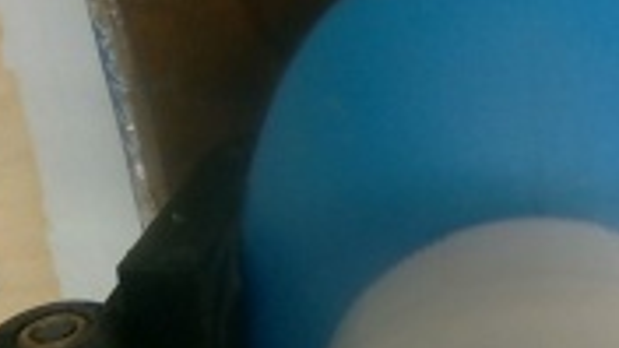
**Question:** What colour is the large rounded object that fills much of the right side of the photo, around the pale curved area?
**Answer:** Blue

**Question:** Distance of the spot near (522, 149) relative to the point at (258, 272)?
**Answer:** 31 millimeters

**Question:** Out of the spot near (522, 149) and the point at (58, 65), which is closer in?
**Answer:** the spot near (522, 149)

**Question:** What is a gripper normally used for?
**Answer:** A gripper is used for grasping and holding objects so they can be picked up or moved.

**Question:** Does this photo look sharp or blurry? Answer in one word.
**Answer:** Blurry

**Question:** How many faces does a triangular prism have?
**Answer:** Five faces

